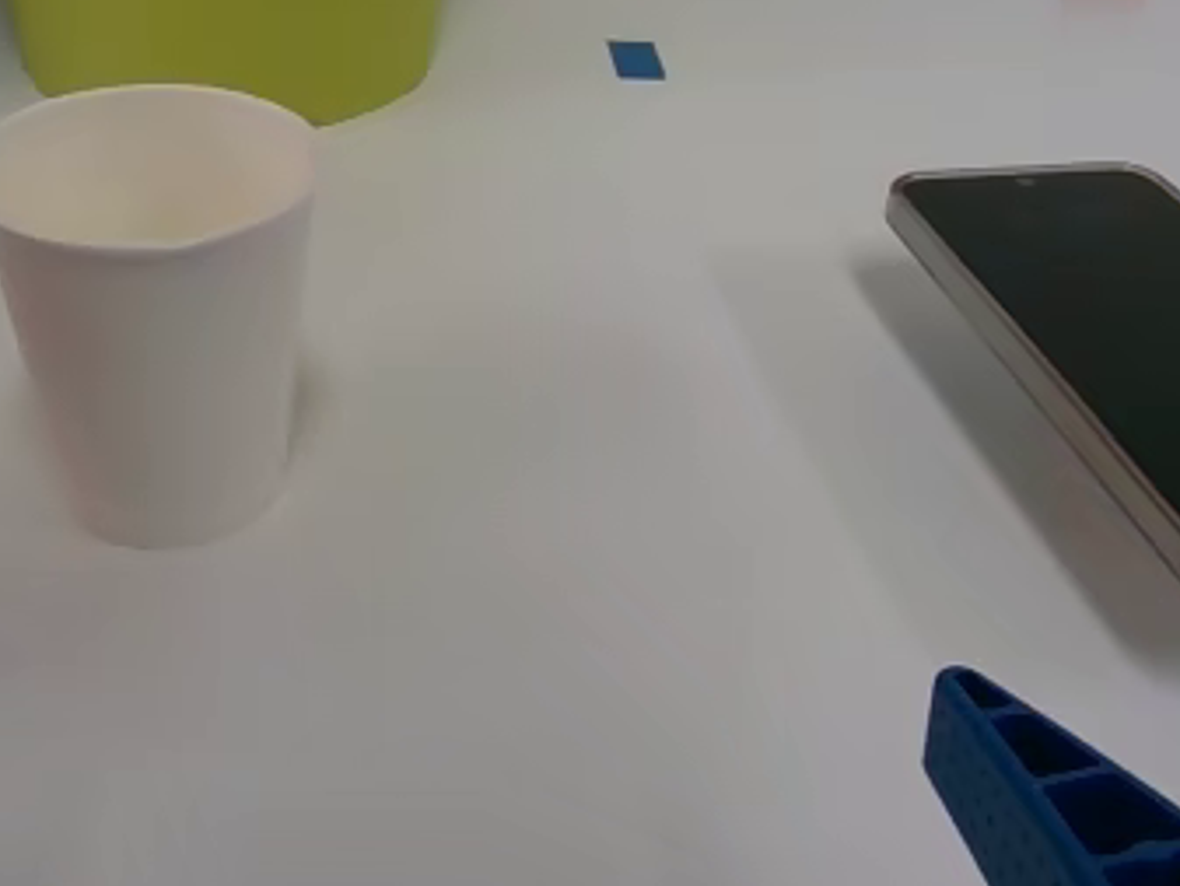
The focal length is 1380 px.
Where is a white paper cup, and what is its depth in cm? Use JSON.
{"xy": [155, 288], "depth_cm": 25.2}
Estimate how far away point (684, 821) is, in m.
0.246
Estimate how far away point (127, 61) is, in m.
0.459
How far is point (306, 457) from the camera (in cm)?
32.9
